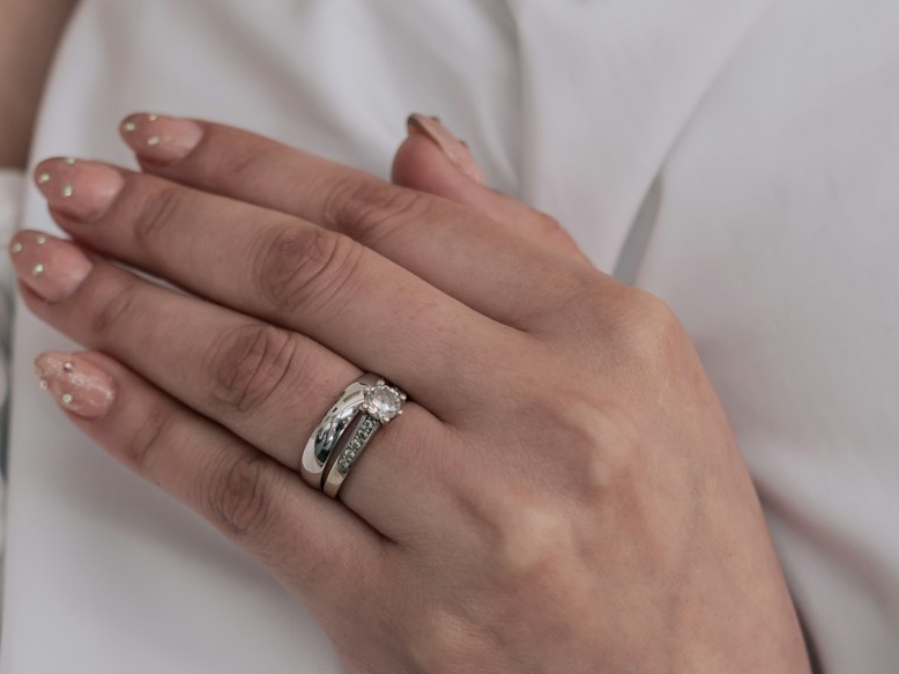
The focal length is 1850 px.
depth to the diamond solitaire ring @ (348, 430) ... 12in.
